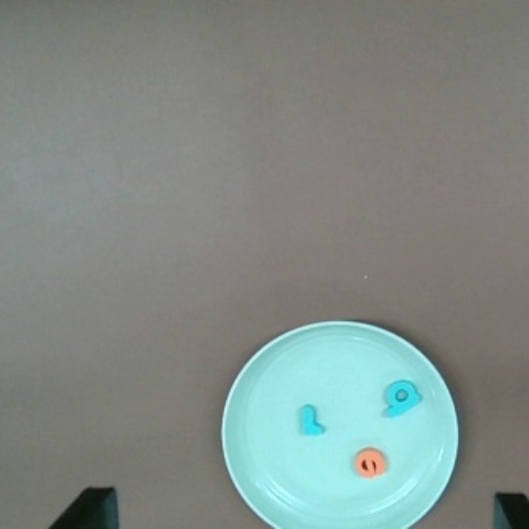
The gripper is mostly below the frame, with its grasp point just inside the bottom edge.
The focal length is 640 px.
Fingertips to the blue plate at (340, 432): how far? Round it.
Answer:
16 in
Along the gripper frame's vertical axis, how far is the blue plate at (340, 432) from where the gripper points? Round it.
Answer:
down: 5 in
